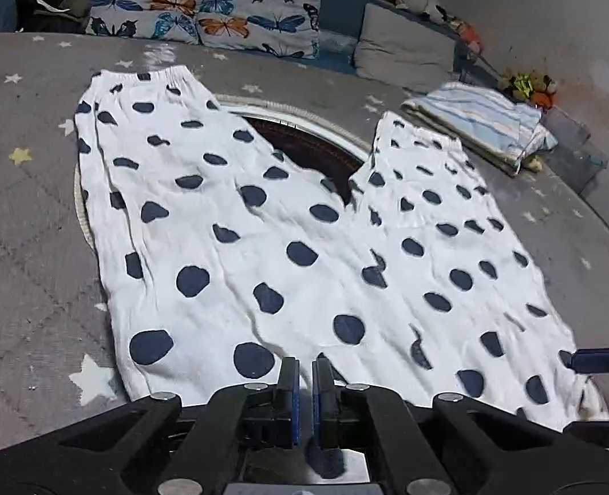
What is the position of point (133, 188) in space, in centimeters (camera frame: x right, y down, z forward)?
(-12.1, -4.3, 28.4)

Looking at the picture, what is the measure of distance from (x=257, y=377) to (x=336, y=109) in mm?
426

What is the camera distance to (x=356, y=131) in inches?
19.54

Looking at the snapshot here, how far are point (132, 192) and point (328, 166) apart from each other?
202mm

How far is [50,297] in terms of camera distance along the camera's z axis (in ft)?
0.652

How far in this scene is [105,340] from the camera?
194mm

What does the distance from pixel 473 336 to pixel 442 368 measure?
5.1 cm

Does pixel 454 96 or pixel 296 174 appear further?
pixel 454 96

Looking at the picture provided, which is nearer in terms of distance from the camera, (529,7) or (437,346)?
(437,346)

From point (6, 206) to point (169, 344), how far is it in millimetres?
162

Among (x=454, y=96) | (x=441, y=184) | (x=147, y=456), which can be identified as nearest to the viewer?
(x=147, y=456)

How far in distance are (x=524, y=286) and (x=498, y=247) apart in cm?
4.8

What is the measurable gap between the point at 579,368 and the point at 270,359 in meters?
0.228

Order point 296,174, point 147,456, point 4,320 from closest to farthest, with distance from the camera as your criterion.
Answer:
point 147,456 < point 4,320 < point 296,174

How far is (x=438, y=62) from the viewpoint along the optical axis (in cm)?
219.4

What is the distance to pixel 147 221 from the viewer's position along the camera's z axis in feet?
0.860

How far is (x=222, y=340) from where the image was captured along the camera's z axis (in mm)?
199

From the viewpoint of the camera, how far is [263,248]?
27.7cm

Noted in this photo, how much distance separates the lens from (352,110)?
1.809 ft

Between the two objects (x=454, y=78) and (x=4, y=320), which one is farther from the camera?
(x=454, y=78)

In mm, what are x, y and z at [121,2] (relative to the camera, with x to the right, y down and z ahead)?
(-773, -1051, 1473)

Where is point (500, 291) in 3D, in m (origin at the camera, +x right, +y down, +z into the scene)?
(0.168, 0.037, 0.336)

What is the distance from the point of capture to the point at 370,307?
26.2cm
